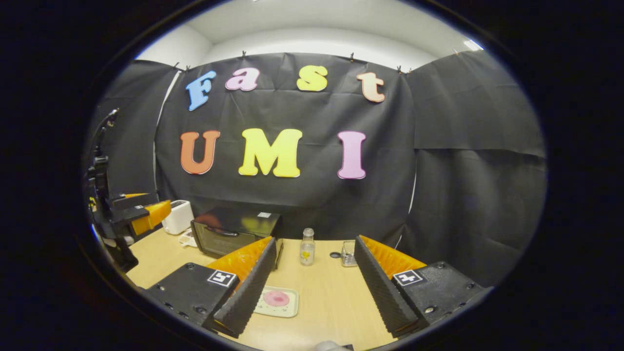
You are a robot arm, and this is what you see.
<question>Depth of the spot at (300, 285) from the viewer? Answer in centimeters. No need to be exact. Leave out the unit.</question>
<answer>43</answer>
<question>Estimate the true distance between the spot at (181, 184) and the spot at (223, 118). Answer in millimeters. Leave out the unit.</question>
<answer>544</answer>
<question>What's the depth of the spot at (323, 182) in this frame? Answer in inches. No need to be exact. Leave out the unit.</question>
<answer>34</answer>
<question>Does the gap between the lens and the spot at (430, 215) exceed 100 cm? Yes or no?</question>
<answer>no</answer>
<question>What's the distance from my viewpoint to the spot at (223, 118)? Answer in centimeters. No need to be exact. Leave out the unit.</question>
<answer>77</answer>
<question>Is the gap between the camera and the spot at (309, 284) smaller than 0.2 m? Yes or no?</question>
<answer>no</answer>
